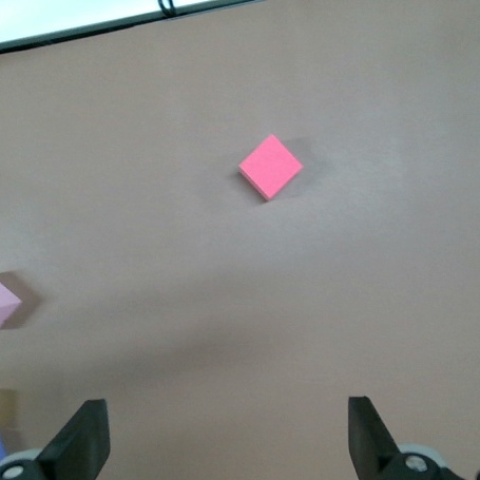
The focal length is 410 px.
The pink block at (271, 166) is positioned to the gripper's right.
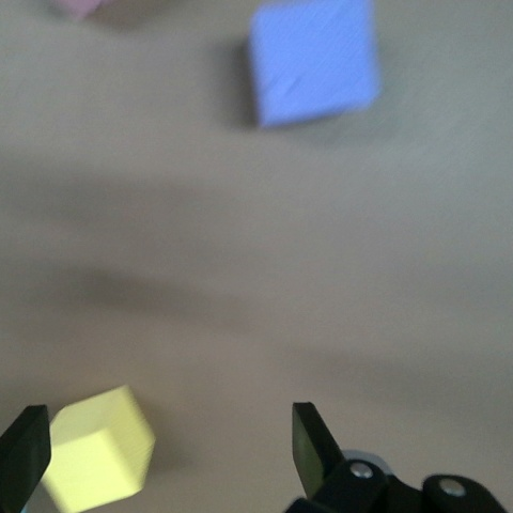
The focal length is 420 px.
The blue block is positioned to the gripper's right.
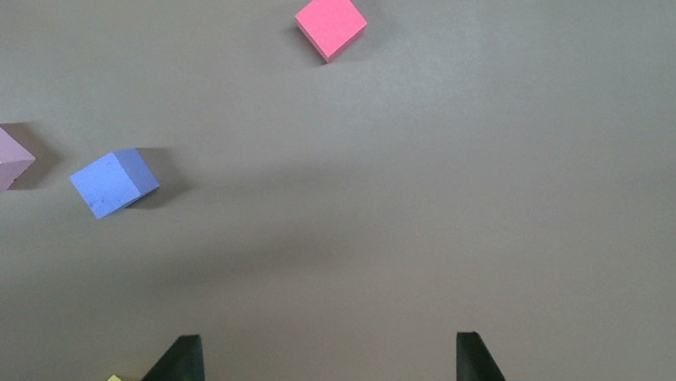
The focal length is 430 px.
The blue block is positioned to the gripper's left.
